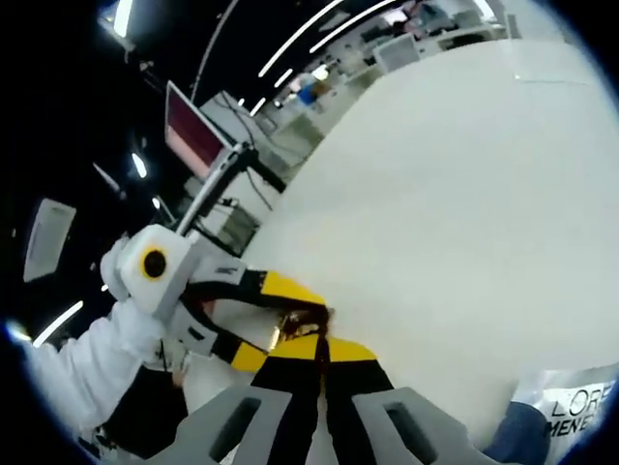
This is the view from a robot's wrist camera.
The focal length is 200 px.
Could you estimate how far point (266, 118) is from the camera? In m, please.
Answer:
3.511 meters
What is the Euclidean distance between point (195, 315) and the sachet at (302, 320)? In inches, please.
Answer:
3.7 inches
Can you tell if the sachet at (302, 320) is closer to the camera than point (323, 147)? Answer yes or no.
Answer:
yes
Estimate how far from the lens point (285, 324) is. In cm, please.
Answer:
16.0 centimeters
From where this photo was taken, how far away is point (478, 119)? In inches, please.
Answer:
5.4 inches
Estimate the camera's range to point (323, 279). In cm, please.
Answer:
16.7 centimeters
